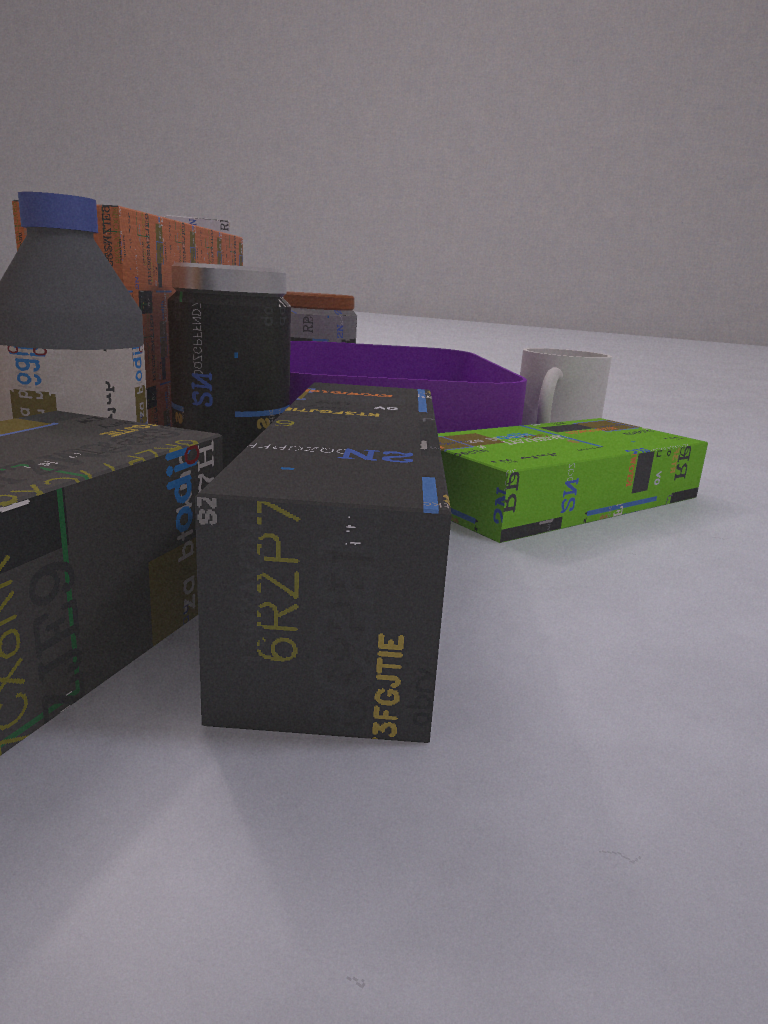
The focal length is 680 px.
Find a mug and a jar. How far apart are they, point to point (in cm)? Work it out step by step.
Mug: pixel (571, 385), depth ≈ 52.5 cm
Jar: pixel (228, 350), depth ≈ 36.5 cm
Offset across the image ≈ 22.9 cm
Depth offset = 52.5 − 36.5 = 16.0 cm
Straight-line distance = √(offset across the image² + depth offset²) = √(22.9² + 16.0²) = 27.9 cm
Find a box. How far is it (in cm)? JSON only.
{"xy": [564, 474], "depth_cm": 36.0}
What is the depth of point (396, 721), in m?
0.188
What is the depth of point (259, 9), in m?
3.061
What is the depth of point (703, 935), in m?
0.138
